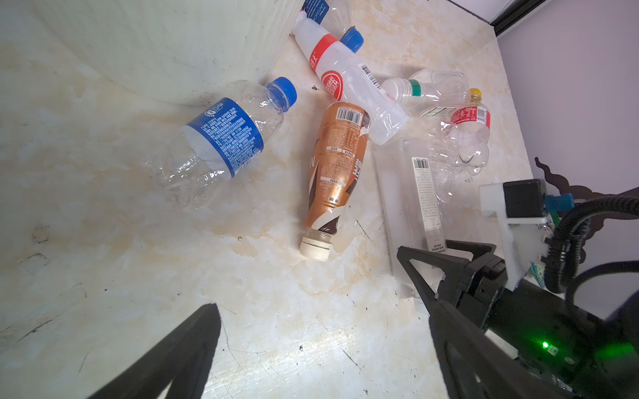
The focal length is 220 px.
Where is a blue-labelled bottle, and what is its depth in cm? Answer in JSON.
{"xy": [220, 140], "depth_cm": 18.2}
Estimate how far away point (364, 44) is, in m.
0.369
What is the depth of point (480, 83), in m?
0.516
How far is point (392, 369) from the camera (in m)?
0.275
